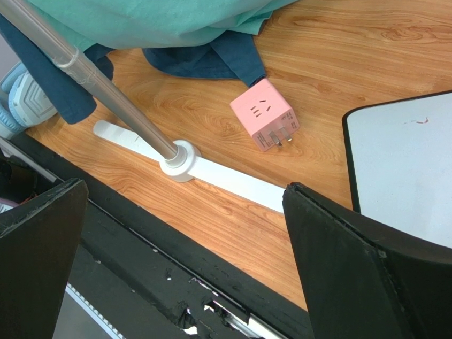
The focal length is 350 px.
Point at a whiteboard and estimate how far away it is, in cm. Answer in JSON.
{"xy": [441, 171], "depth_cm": 27.8}
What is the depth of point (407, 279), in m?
0.06
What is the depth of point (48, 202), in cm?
11.1
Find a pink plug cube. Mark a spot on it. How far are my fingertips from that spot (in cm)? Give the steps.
Where the fingertips would meet: pixel (181, 185), depth ≈ 14.9 cm
Pink plug cube: pixel (263, 123), depth ≈ 41.7 cm
Forward = object depth - fingertip depth = 41.7 - 14.9 = 26.8 cm
Right of the fingertips ≈ 9.7 cm
Down from the fingertips ≈ -4.3 cm
Total distance = √(forward² + right² + down²) = √(26.8² + 9.7² + (-4.3)²) = 28.8 cm
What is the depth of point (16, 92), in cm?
62.5
